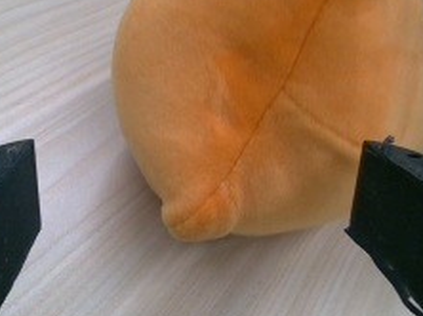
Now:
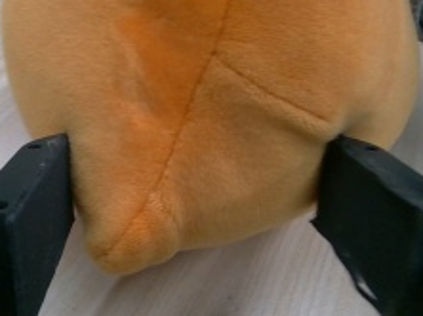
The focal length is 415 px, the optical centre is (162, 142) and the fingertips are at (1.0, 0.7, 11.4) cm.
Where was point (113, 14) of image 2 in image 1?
[212, 51]
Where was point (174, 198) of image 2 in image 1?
[238, 188]
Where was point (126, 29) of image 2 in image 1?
[220, 63]
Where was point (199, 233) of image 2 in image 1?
[250, 218]
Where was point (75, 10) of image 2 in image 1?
[184, 44]
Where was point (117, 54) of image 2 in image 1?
[210, 79]
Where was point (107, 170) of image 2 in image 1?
[191, 161]
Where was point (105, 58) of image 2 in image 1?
[201, 81]
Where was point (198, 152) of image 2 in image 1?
[260, 157]
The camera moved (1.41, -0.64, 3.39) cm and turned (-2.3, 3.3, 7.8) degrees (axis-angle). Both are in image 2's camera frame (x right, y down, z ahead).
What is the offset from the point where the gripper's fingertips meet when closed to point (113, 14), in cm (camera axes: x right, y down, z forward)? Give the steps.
In image 1: (212, 51)
Lens distortion: small
With the camera's turn undone = (212, 51) rotated by (2.3, -3.3, -7.8) degrees = (174, 29)
Disparity in x = 174 - 113 = 61 px
Pixels from centre = 174 - 162 = 12 px
Depth = (focal length * move right - pixels from centre * move ahead) / disparity = (415 * 1.41 - 12 * 3.39) / 61 = (585.15 - 40.68) / 61 = 544.47 / 61 = 8.9 cm
Right of the camera = (x - centre x) * depth / focal length = (113 - 162) * 8.9 / 415 = -1.1 cm
Down from the camera = (y - centre y) * depth / focal length = (14 - 142) * 8.9 / 415 = -2.7 cm
From the fingertips = (right, down, depth) - fingertips = (-1.1, -2.7, 8.9) - (1.0, 0.7, 11.4) = (-2.1, -3.4, -2.5) cm
Between the fingers? no
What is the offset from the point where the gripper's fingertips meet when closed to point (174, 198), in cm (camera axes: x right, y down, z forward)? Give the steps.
In image 1: (238, 188)
Lens distortion: small
With the camera's turn undone = (238, 188) rotated by (2.3, -3.3, -7.8) degrees = (218, 162)
Disparity in x = 218 - 174 = 44 px
Pixels from centre = 218 - 162 = 56 px
Depth = (focal length * move right - pixels from centre * move ahead) / disparity = (415 * 1.41 - 56 * 3.39) / 44 = (585.15 - 189.84) / 44 = 395.31 / 44 = 9.0 cm
Right of the camera = (x - centre x) * depth / focal length = (174 - 162) * 9.0 / 415 = 0.3 cm
Down from the camera = (y - centre y) * depth / focal length = (198 - 142) * 9.0 / 415 = 1.2 cm
From the fingertips = (right, down, depth) - fingertips = (0.3, 1.2, 9.0) - (1.0, 0.7, 11.4) = (-0.7, 0.5, -2.4) cm
Between the fingers? yes
